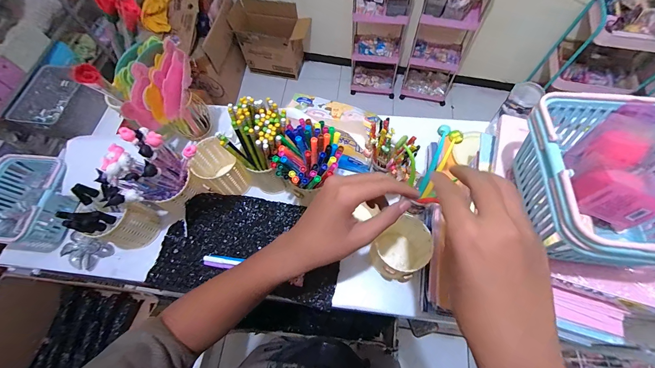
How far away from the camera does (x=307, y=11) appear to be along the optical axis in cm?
188.2

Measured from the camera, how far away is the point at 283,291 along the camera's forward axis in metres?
0.476

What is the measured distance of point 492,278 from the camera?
0.202m

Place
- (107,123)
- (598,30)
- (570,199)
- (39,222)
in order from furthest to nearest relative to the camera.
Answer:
(598,30) > (107,123) > (39,222) > (570,199)

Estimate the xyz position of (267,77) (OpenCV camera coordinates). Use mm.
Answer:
(-438, -774, 2051)

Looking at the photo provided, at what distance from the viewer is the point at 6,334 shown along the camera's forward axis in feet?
2.282

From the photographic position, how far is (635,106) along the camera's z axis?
0.908ft

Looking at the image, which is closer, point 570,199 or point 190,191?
point 570,199

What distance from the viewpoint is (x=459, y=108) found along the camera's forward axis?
6.196 feet

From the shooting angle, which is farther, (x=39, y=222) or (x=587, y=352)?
(x=587, y=352)

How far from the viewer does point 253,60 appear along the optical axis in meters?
1.946

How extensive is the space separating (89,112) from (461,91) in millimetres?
1934

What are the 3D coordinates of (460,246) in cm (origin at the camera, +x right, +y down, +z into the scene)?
(9.9, 4.6, 21.0)

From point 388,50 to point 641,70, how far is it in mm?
1302

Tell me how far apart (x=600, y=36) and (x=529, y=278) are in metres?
1.647

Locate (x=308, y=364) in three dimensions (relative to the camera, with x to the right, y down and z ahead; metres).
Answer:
(-0.033, 0.313, 0.488)

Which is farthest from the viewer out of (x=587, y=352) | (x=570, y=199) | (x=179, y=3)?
(x=179, y=3)

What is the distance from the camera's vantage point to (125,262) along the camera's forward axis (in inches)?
20.25

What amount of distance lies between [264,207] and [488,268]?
41.3 centimetres

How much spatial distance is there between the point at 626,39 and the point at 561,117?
150.7 centimetres

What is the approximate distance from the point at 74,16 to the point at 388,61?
1539 mm

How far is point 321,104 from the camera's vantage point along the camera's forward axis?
56.1 cm

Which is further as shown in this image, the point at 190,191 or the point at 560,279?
the point at 190,191
